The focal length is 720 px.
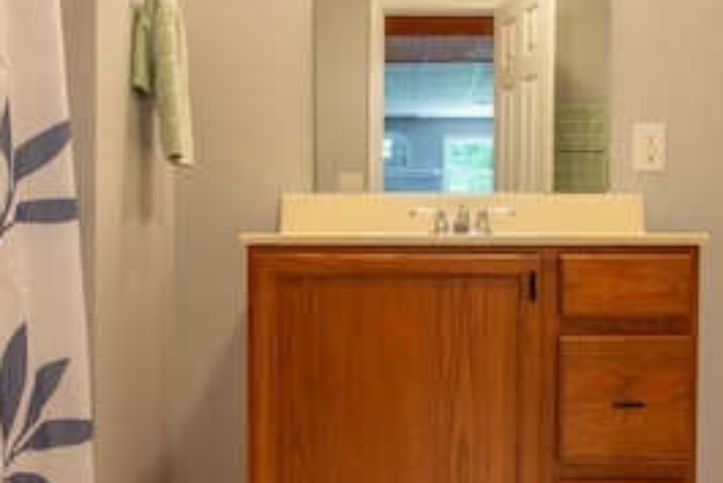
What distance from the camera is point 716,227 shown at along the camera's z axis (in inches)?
71.2

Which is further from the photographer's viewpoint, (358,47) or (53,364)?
(358,47)

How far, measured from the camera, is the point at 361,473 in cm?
144

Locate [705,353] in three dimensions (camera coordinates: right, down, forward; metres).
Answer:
(0.92, 0.30, 1.82)

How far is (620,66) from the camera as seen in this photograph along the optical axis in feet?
5.97

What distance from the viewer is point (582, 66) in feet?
6.03

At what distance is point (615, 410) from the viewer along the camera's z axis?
55.3 inches

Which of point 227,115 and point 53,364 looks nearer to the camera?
point 53,364

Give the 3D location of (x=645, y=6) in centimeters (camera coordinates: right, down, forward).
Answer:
(75, -61, 181)

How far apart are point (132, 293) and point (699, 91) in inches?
58.9

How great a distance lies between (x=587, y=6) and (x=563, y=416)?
108cm

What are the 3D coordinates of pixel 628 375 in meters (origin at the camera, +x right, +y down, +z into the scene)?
(0.55, 0.27, 1.41)

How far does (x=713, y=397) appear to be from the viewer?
1.81 metres

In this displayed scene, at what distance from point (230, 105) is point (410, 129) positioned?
477 mm

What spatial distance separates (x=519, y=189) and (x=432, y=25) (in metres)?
0.50

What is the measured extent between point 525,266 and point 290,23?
3.10 ft

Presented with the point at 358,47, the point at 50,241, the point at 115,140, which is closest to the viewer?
the point at 50,241

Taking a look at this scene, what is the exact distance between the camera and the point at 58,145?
4.17 feet

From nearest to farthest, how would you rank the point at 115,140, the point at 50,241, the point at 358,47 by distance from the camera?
1. the point at 50,241
2. the point at 115,140
3. the point at 358,47

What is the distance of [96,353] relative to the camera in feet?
4.94

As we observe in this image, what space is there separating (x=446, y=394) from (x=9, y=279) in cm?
80

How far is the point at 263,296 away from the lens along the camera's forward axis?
1465 mm
